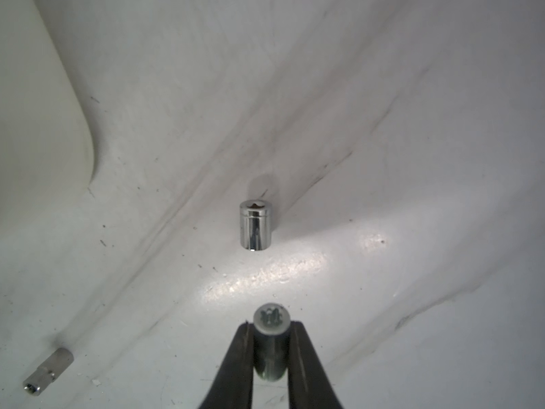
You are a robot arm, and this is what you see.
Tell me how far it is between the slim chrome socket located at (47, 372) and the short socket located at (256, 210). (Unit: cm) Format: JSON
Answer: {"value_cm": 20.0}
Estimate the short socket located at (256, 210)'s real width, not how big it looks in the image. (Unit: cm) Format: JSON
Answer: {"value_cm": 1.6}
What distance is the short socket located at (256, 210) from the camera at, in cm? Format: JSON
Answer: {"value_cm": 11.1}
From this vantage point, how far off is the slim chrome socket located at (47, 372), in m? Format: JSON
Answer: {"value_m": 0.167}
